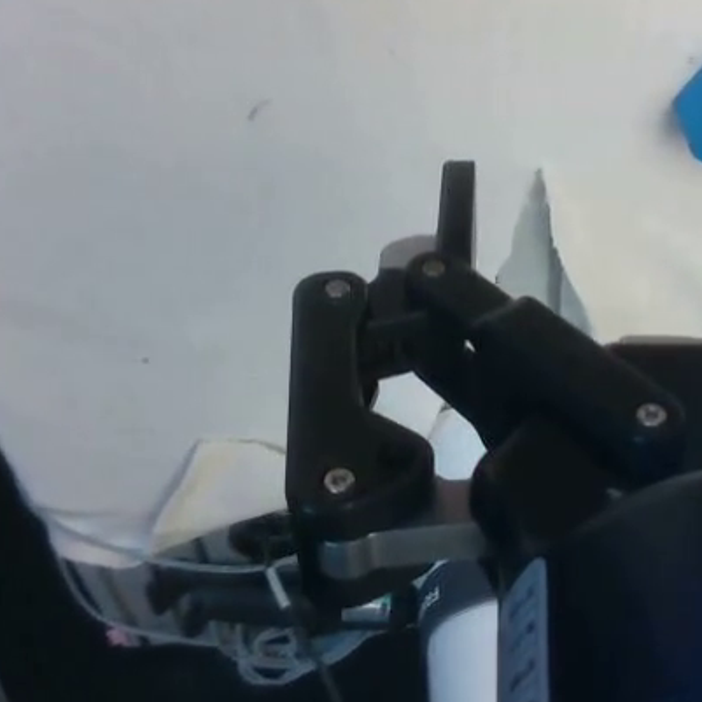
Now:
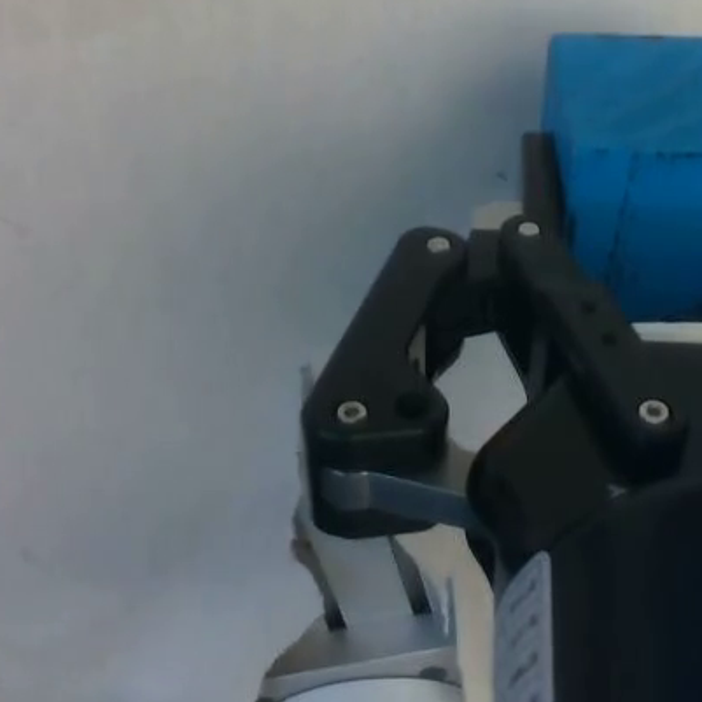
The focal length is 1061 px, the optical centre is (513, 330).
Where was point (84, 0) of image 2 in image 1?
out of view
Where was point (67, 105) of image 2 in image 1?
out of view
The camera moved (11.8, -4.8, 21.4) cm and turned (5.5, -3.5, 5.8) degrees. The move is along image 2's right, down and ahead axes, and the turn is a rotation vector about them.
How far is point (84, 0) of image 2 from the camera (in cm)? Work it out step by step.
Match in image 1: out of view, so can't triangulate
Depth by eye ~ 28.8 cm
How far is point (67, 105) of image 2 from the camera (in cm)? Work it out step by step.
Match in image 1: out of view, so can't triangulate
Depth by eye ~ 30.7 cm
